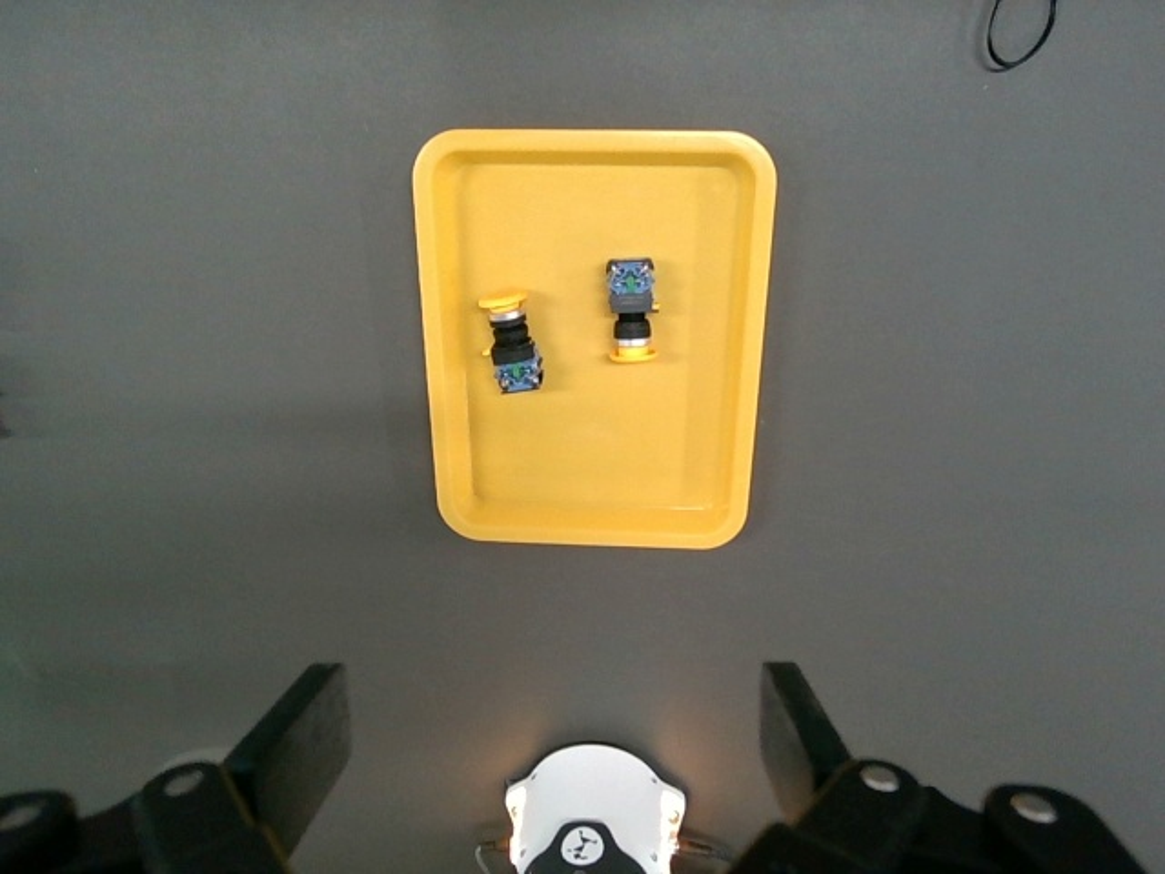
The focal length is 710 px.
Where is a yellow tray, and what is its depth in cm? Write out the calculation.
Position in the image: (621, 454)
Endpoints: (591, 542), (595, 131)
Span in pixels = √((595 − 591)² + (542 − 131)²) = 411 px
Real span ≈ 33.3 cm
Depth = focal length × real span ÷ span in pixels = 710 × 33.3 ÷ 411 = 57.5 cm
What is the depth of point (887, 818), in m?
0.096
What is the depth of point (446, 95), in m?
0.525
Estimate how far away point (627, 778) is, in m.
0.695
